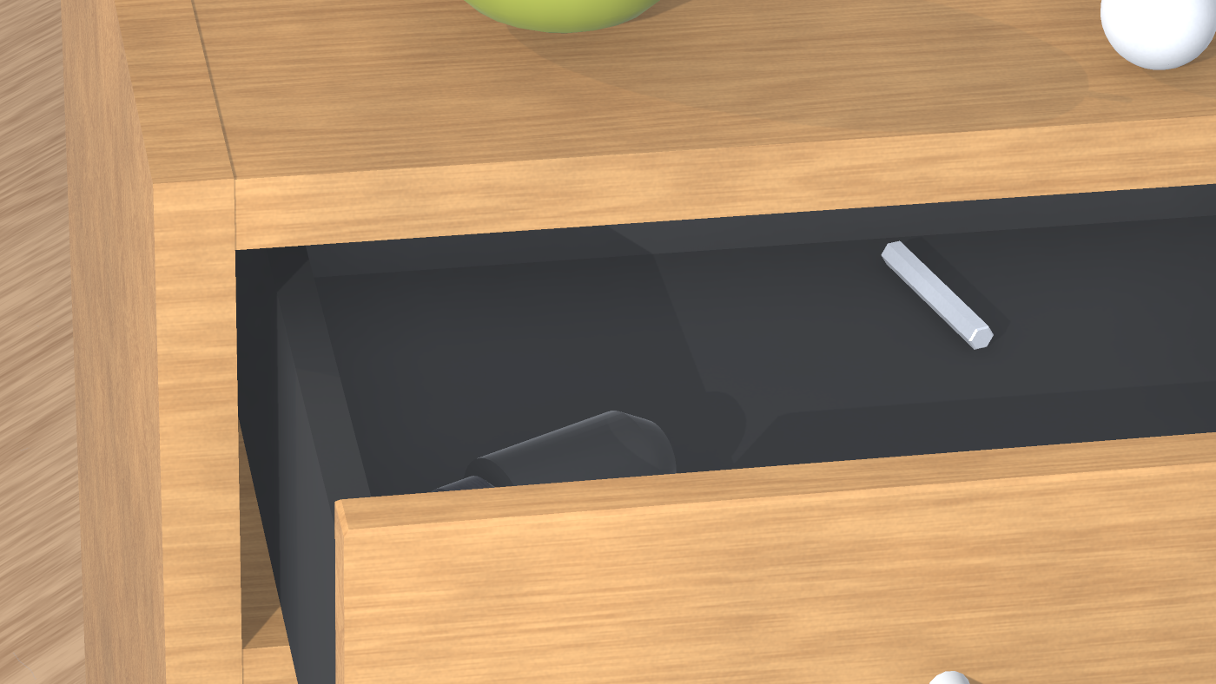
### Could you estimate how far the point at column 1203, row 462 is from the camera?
87.1 cm.

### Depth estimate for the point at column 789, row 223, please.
111.3 cm.

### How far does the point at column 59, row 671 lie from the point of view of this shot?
271.9 cm.

